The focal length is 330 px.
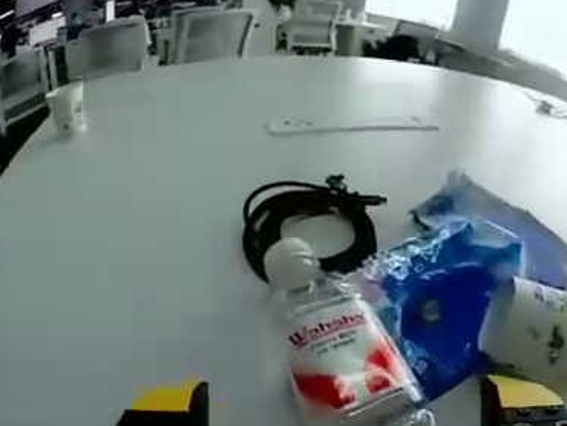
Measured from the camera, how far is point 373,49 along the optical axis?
2454 millimetres

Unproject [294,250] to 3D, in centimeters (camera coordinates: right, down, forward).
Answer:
(0.7, 2.2, 19.4)

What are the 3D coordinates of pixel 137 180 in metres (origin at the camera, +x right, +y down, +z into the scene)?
(-0.165, -0.040, 0.338)

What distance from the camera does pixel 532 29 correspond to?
171.3 centimetres

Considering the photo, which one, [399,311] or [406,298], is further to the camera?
[406,298]

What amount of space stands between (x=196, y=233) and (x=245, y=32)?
1574 millimetres

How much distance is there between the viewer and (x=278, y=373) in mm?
172

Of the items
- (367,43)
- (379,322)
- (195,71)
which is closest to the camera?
(379,322)

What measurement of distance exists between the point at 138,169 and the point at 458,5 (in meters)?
3.35

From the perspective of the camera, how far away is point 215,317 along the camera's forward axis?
0.20m

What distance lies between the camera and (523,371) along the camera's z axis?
0.13 m

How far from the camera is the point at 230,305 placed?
0.693ft

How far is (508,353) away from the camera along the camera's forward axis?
0.14 m

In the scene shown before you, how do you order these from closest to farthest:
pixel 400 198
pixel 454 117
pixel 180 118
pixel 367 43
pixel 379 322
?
pixel 379 322 → pixel 400 198 → pixel 180 118 → pixel 454 117 → pixel 367 43

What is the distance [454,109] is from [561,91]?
1.99 metres

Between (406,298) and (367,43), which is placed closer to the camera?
(406,298)

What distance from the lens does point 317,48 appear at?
2.96 metres

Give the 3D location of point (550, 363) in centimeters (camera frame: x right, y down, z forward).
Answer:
(14.7, 8.2, 12.0)

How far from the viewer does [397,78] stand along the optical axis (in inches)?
30.35

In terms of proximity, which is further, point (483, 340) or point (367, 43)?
point (367, 43)

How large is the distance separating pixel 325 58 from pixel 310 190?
2.545ft

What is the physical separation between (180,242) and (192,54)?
1502 mm

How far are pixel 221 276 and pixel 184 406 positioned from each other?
146 millimetres
